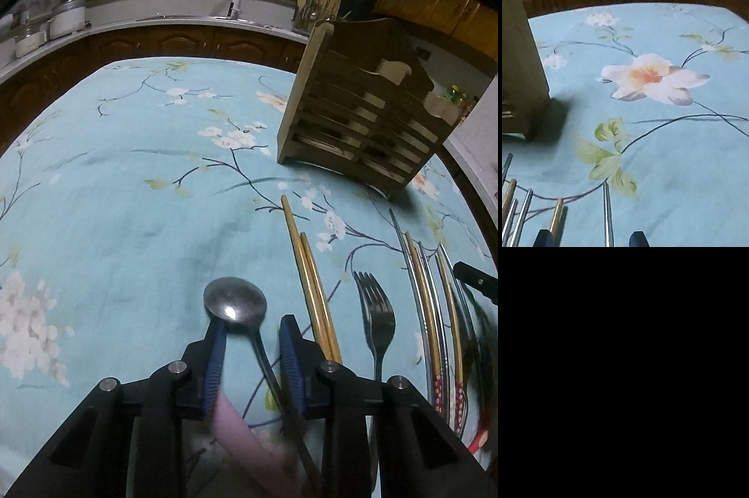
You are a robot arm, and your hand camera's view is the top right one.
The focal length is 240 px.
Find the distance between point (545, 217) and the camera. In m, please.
The depth is 0.151 m.
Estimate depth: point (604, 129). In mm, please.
About 207 mm from the camera.
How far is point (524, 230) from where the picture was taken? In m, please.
0.144 m, roughly.
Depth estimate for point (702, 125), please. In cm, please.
20.3 cm, roughly.
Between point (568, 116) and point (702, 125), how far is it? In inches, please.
Estimated: 4.9 in.
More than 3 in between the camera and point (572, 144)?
yes
